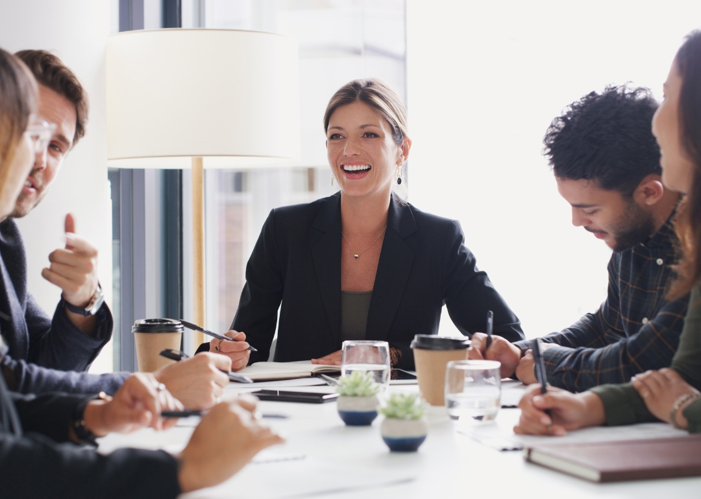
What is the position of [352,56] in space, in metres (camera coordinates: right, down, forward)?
(0.01, -0.97, 3.46)

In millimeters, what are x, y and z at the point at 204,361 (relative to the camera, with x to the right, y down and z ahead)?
(-286, 219, 1355)

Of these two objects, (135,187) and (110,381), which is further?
(135,187)

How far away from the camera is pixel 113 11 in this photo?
3.10 meters

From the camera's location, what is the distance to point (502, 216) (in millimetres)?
3438

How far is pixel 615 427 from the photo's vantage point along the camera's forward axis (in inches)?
46.8

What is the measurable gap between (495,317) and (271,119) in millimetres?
1093

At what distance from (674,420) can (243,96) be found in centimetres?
182

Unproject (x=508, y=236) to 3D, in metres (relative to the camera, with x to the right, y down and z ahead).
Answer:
(0.79, -0.06, 3.45)

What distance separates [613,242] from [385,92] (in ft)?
3.52

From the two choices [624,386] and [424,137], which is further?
[424,137]

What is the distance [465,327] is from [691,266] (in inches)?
40.2

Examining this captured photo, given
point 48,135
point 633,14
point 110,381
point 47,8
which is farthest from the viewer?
point 633,14

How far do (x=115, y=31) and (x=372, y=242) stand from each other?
163 centimetres

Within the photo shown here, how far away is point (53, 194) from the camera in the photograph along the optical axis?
216cm

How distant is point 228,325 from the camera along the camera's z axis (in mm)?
3721

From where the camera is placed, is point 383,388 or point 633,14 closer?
point 383,388

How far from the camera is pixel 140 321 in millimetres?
1694

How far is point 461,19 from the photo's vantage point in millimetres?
3385

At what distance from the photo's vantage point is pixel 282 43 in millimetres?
2559

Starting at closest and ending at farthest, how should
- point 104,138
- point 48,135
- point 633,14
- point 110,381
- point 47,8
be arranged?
point 48,135
point 110,381
point 47,8
point 104,138
point 633,14

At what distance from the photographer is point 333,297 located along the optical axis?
2256 millimetres

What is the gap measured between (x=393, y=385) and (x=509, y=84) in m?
2.21
